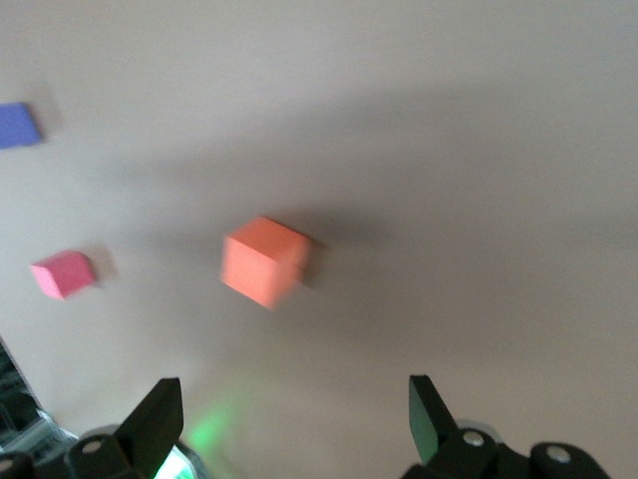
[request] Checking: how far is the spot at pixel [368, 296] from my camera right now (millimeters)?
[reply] About 437 mm.
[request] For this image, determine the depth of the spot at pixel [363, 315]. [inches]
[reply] About 17.8 in.
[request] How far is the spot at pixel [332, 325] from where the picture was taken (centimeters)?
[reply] About 48.1 cm.
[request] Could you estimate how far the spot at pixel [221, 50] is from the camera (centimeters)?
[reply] About 38.2 cm.
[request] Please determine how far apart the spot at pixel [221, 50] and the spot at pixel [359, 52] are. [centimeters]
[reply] About 14.8 cm.
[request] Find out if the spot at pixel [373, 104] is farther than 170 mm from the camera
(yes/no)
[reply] Yes.
